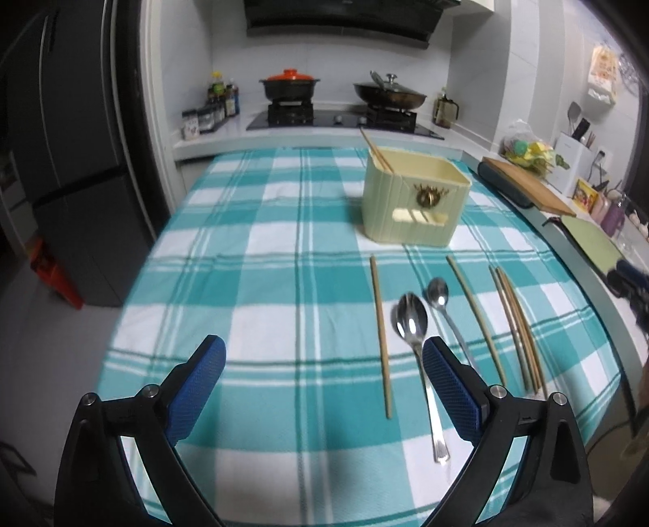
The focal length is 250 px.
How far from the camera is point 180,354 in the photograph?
0.801 feet

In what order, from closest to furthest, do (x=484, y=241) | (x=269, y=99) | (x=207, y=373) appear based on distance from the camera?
1. (x=207, y=373)
2. (x=484, y=241)
3. (x=269, y=99)

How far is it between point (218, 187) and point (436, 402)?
23.38 inches

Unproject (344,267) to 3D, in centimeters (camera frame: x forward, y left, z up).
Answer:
(35.8, -3.1, 0.1)

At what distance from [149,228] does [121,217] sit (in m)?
0.14

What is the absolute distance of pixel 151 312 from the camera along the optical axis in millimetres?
280

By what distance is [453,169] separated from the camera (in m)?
0.38

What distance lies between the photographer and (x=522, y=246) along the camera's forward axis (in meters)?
0.42

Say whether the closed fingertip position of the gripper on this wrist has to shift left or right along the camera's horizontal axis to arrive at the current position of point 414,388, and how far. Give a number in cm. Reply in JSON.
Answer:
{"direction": "right", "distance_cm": 9.7}

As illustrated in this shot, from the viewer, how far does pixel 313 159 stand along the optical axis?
0.67 m

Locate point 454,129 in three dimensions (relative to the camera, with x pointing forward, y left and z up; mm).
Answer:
(1043, -698, 736)

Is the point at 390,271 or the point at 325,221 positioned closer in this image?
the point at 390,271

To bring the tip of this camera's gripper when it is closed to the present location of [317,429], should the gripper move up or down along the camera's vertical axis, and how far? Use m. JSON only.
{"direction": "down", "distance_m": 0.115}

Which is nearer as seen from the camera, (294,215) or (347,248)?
(347,248)

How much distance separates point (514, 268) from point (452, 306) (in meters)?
0.20

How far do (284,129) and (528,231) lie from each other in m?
0.80

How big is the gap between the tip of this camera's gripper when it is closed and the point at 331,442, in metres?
0.14

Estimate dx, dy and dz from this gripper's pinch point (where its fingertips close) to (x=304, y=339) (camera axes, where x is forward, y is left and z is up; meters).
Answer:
(0.142, 0.020, -0.045)

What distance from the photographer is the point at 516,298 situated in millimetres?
318

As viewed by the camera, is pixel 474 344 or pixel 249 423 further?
pixel 474 344

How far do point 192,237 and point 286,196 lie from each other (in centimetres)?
20.9

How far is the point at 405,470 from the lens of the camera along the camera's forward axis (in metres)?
0.17

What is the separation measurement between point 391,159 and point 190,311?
16.16 inches

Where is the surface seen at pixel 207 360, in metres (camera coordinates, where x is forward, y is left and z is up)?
(0.092, 0.048, -0.038)

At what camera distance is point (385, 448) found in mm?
184

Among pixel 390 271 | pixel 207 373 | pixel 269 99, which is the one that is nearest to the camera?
pixel 207 373

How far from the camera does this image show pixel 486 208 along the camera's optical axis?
0.53 m
